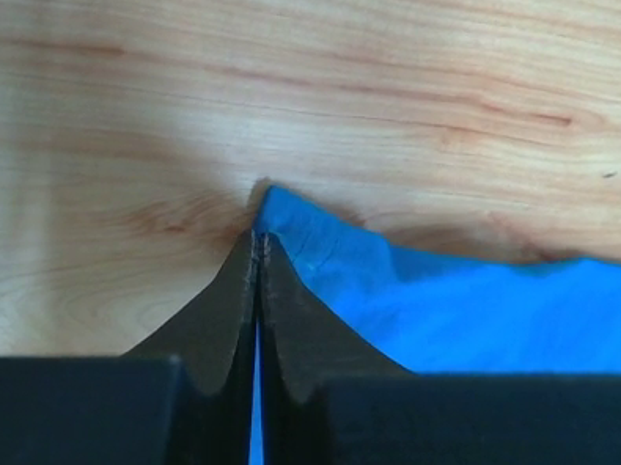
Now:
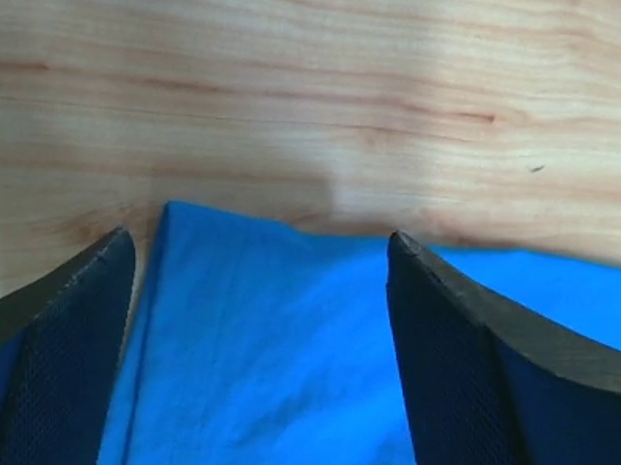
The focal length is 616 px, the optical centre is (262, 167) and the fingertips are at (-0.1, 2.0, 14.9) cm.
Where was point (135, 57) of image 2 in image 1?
[212, 44]
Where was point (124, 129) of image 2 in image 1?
[196, 119]
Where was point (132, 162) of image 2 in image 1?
[203, 154]
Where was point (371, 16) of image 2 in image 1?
[455, 10]
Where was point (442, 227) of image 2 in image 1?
[510, 230]
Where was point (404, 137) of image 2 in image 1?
[479, 137]
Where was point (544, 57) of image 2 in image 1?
out of view
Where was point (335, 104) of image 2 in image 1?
[412, 100]
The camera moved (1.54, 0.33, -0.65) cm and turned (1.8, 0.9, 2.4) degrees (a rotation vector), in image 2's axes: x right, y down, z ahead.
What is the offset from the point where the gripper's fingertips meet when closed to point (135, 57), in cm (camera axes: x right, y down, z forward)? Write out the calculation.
Match in image 1: (212, 44)
Lens distortion: small
Corrected for the turn = (212, 44) rotated by (-1.8, -0.9, -2.4) degrees = (198, 66)
Shift in x = 198 - 135 = 63 px
Pixels from centre = 198 - 262 = -64 px
Depth = (focal length * move right - pixels from centre * move ahead) / shift = (616 * 1.54 - (-64) * (-0.65)) / 63 = (948.64 - 41.6) / 63 = 907.04 / 63 = 14.4 cm
Right of the camera = (x - centre x) * depth / focal length = (135 - 262) * 14.4 / 616 = -3.0 cm
Down from the camera = (y - centre y) * depth / focal length = (57 - 167) * 14.4 / 616 = -2.6 cm
Offset = (right, down, depth) - fingertips = (-3.0, -2.6, 14.4) - (-0.1, 2.0, 14.9) = (-2.9, -4.6, -0.5) cm
Would the fingertips close on that exact spot? no
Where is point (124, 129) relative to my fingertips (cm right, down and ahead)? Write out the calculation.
Match in image 1: (196, 119)
Lens distortion: small
Corrected for the turn = (196, 119) rotated by (-1.8, -0.9, -2.4) degrees = (185, 141)
Shift in x = 185 - 124 = 61 px
Pixels from centre = 185 - 262 = -77 px
Depth = (focal length * move right - pixels from centre * move ahead) / shift = (616 * 1.54 - (-77) * (-0.65)) / 61 = (948.64 - 50.05) / 61 = 898.59 / 61 = 14.7 cm
Right of the camera = (x - centre x) * depth / focal length = (124 - 262) * 14.7 / 616 = -3.3 cm
Down from the camera = (y - centre y) * depth / focal length = (129 - 167) * 14.7 / 616 = -0.9 cm
Offset = (right, down, depth) - fingertips = (-3.3, -0.9, 14.7) - (-0.1, 2.0, 14.9) = (-3.2, -2.9, -0.2) cm
Would the fingertips close on that exact spot? no
